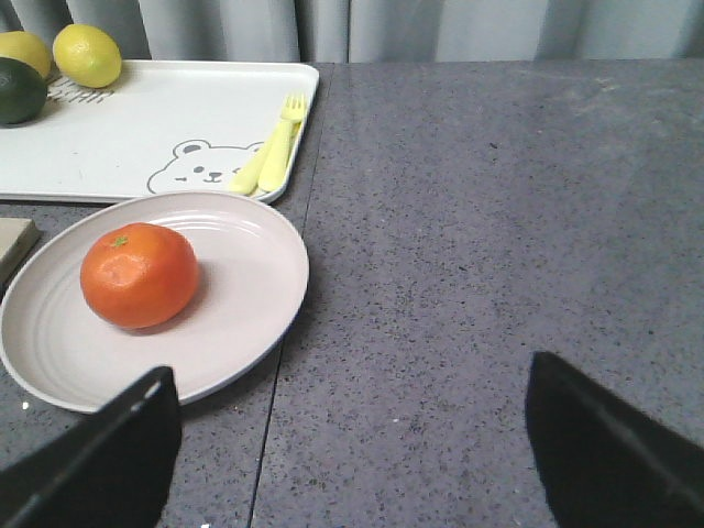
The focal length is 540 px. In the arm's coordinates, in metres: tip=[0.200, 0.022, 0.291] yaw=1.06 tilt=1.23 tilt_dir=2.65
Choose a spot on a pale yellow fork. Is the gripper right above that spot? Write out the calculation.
Pale yellow fork: at (274, 147)
Spot straight below the gripper: below the image
Gap right in the image: about -0.087 m
Gap up in the image: about 0.384 m
Image right, in the arm's axes = (cos(yaw), sin(yaw)) = (cos(1.06), sin(1.06)) = (0.489, 0.872)
Image up, in the arm's axes = (-sin(yaw), cos(yaw)) = (-0.872, 0.489)
Move = gap right * image right + gap up * image up = -0.087 * (0.489, 0.872) + 0.384 * (-0.872, 0.489) = (-0.377, 0.112) m
Target = tip + move = (0.200, 0.022) + (-0.377, 0.112) = (-0.177, 0.134) m
Distance to move = sqrt((-0.377)^2 + 0.112^2) = 0.393 m
Lined up (within 0.02 m)? 0.393 >= 0.02, so no
